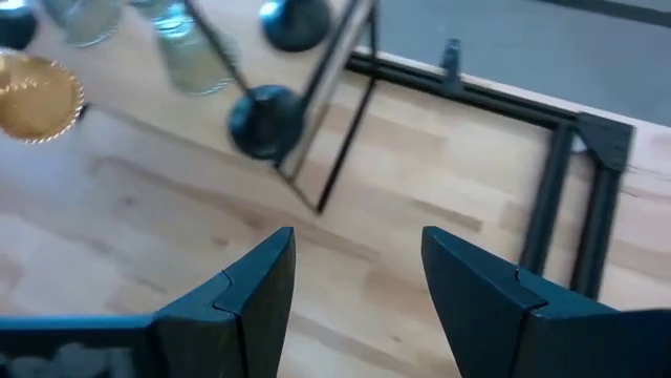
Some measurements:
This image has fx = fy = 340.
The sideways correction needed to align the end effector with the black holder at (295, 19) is five centimetres to the left.
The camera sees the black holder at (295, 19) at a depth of thirty centimetres.
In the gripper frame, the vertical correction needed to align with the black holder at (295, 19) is nine centimetres up.
